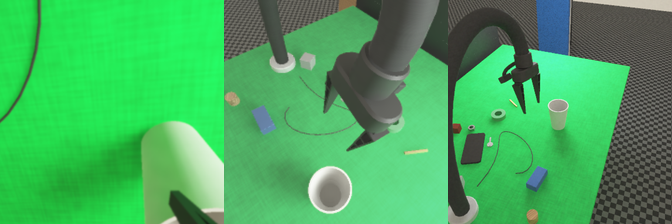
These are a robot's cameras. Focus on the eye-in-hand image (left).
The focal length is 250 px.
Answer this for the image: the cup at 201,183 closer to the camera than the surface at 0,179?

Yes

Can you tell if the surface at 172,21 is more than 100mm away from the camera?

Yes

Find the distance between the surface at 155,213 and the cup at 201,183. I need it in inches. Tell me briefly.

The segment joining the surface at 155,213 and the cup at 201,183 has a length of 1.4in.

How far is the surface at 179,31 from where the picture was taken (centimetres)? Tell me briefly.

The camera is separated from the surface at 179,31 by 21.9cm.

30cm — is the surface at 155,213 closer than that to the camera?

Yes

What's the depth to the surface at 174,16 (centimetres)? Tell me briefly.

The surface at 174,16 is at a depth of 21.3cm.

